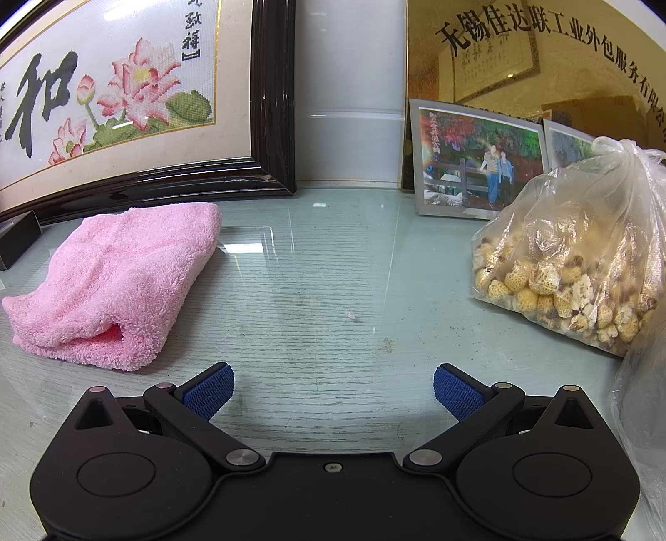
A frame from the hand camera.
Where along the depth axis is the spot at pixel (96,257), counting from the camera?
That's 0.190 m.
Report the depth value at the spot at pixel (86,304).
It's about 0.149 m away.
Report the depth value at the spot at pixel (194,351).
It's 0.171 m away.
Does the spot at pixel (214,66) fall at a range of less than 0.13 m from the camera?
Nope
